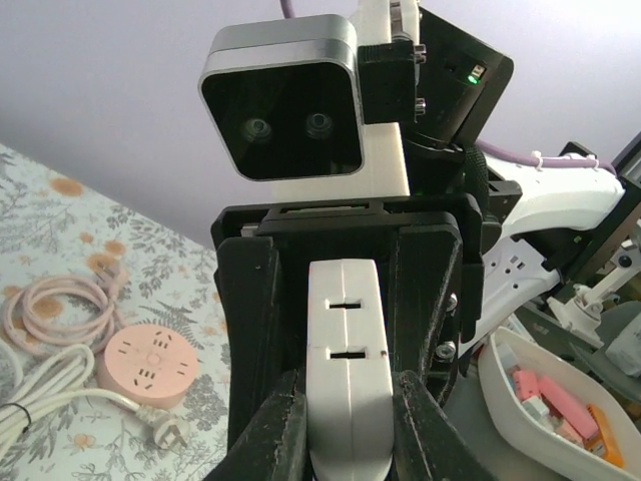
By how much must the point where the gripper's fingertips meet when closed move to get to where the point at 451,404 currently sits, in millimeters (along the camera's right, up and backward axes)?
(218, -247, -638)

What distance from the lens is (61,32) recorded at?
2.171 ft

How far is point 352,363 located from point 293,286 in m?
0.07

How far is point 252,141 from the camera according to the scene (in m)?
0.14

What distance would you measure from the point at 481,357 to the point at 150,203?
0.67 metres

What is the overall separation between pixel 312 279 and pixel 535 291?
391mm

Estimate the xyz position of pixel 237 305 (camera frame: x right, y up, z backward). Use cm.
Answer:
(-2.4, -1.9, -13.0)

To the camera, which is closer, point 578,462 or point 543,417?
point 578,462

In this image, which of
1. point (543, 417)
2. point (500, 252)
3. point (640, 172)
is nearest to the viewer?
point (500, 252)

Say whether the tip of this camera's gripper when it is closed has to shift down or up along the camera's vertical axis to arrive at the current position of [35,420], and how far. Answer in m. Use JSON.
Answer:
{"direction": "down", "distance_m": 0.131}

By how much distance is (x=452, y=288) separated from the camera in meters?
0.13

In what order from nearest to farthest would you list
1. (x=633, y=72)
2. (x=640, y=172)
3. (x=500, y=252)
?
(x=500, y=252) → (x=633, y=72) → (x=640, y=172)

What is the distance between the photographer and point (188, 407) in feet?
1.63

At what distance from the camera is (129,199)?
0.78 m

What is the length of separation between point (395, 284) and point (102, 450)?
1.352ft

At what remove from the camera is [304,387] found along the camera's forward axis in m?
0.09

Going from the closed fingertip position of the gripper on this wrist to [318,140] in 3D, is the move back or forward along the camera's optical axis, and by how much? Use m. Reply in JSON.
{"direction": "forward", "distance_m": 0.039}

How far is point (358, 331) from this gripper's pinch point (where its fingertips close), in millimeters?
16

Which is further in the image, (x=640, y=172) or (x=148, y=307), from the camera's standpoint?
(x=640, y=172)

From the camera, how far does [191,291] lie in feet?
2.12

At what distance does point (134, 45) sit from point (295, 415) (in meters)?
0.73

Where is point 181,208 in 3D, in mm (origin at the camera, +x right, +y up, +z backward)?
(-246, 56, -781)

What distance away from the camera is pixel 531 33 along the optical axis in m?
0.61

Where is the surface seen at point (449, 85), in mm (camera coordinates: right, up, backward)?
(58, 70, -193)

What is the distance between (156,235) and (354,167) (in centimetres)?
62.7

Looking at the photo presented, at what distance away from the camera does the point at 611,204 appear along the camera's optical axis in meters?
0.38

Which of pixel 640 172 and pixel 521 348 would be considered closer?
pixel 640 172
